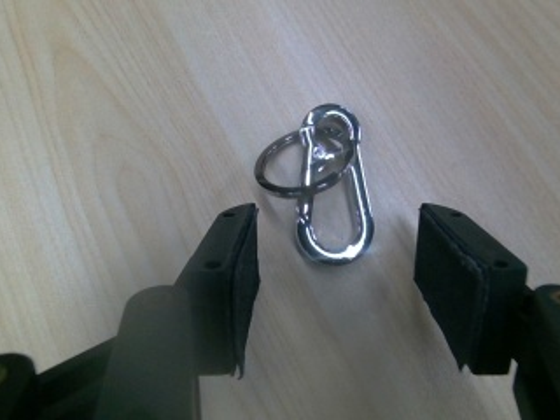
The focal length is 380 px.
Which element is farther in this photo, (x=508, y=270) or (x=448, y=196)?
(x=448, y=196)

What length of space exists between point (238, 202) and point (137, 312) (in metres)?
0.06

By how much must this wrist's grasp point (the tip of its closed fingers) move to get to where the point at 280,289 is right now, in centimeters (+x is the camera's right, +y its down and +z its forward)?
(-1.6, 1.8, 0.5)

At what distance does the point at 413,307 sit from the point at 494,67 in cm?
8.3

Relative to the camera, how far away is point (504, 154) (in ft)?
0.38

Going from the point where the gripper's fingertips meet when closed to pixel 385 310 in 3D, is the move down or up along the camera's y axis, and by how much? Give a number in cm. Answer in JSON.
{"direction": "down", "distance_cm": 2.4}

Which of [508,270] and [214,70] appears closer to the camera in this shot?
[508,270]

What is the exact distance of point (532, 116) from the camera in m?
0.12

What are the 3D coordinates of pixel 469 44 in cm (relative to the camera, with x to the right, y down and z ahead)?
(6.3, -5.5, 12.2)

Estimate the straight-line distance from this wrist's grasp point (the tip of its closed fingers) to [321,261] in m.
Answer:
0.01

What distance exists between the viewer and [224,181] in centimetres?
12.4

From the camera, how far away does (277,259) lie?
0.12 metres

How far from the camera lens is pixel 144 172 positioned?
0.415 ft

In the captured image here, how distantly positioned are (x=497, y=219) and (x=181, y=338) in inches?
3.93

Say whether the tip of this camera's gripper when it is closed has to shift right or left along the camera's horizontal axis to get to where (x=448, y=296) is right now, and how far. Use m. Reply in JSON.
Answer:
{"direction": "right", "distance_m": 0.019}

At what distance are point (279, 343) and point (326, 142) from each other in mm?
64

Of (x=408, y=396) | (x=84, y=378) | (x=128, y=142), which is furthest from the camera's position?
(x=128, y=142)

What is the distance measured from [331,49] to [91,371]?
0.11m

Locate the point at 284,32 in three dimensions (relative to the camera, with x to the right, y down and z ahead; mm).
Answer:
(2, -61, 130)

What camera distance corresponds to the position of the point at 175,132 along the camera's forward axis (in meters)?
0.13

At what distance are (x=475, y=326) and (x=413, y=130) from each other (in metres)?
0.07

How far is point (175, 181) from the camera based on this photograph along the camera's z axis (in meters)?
0.12

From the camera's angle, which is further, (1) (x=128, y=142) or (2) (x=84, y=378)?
(1) (x=128, y=142)

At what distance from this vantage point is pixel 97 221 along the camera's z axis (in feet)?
0.41

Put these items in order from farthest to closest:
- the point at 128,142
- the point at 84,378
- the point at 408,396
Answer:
the point at 128,142, the point at 408,396, the point at 84,378

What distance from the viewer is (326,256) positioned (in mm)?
114

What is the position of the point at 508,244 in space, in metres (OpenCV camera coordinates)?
(0.070, 0.010, 0.111)
